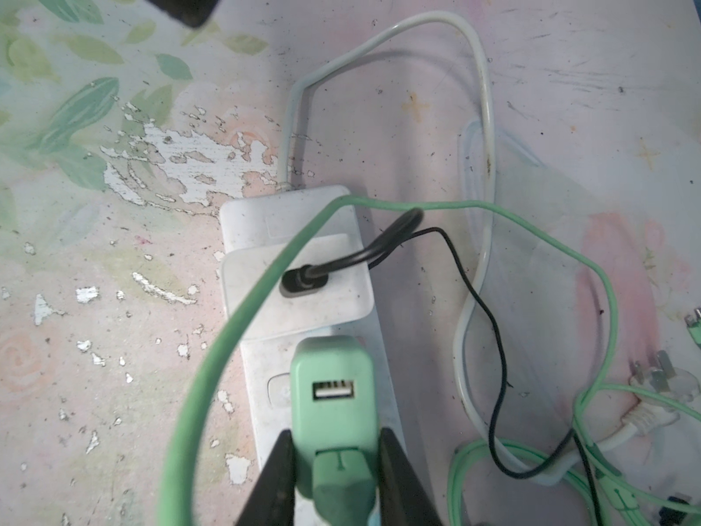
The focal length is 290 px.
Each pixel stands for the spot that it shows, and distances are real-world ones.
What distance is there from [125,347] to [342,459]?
157 millimetres

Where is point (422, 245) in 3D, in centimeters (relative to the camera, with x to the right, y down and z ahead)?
(5.1, -1.1, 21.9)

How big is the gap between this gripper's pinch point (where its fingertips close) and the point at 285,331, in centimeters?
3.7

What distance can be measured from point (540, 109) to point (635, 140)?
0.10m

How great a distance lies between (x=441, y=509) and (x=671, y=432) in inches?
7.59

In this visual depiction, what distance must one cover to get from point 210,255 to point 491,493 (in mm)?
234

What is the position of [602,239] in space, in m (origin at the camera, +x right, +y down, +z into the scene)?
(0.205, -0.017, 0.256)

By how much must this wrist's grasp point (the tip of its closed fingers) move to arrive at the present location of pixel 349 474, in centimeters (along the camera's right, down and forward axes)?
(0.6, -0.5, -2.0)

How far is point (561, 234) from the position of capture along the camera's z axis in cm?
24.8

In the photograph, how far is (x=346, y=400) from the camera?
0.09m

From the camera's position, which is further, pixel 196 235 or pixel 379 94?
pixel 379 94

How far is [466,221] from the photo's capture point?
9.12 inches

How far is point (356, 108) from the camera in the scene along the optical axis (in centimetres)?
23.1

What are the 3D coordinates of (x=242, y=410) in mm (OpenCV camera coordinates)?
(-66, 84, 172)

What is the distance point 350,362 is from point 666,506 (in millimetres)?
289

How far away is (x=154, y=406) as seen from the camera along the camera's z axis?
16.2 centimetres

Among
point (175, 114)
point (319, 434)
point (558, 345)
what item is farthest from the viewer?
point (558, 345)

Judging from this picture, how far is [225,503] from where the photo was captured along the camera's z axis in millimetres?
160

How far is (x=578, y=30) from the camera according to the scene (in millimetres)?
299

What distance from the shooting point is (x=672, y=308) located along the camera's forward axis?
10.15 inches

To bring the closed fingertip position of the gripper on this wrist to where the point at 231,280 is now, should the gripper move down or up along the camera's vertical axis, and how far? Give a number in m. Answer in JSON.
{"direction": "up", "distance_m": 0.048}

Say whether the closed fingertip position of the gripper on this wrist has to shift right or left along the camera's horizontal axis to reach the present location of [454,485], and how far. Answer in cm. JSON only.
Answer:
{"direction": "right", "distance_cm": 7.2}

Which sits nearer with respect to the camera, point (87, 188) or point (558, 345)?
point (87, 188)

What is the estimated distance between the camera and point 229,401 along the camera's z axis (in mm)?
171

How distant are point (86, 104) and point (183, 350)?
0.538 ft

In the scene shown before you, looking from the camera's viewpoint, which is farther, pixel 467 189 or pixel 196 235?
pixel 467 189

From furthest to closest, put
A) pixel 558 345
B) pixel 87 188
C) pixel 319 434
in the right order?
pixel 558 345 → pixel 87 188 → pixel 319 434
